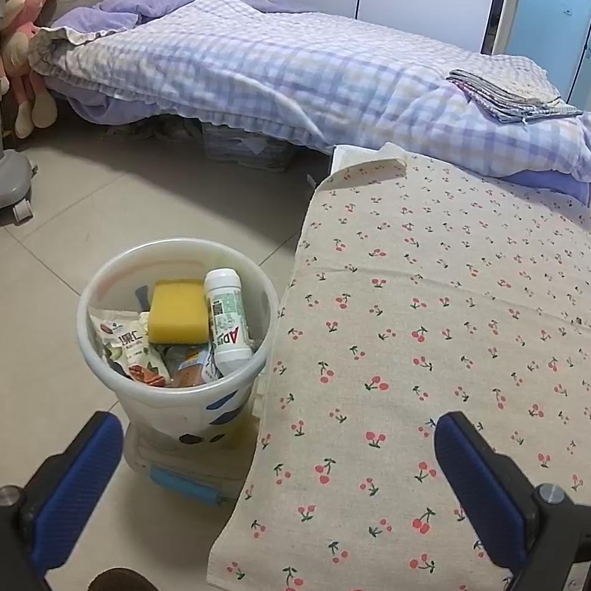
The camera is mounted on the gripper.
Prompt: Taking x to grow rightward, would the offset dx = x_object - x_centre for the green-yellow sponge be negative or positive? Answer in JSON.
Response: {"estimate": "negative"}

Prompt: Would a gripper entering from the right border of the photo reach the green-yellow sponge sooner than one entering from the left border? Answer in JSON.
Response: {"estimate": "no"}

